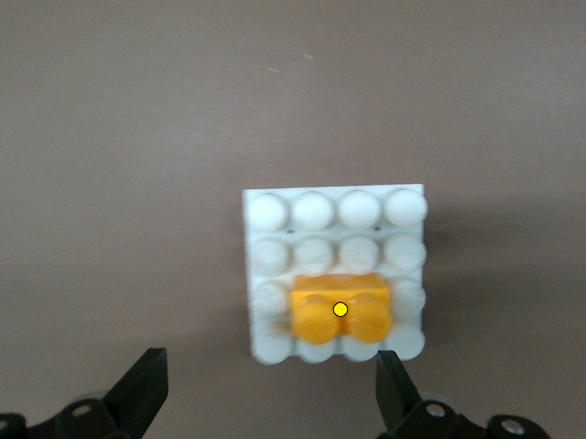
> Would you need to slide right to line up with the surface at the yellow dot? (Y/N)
Y
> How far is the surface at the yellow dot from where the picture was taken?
222 mm
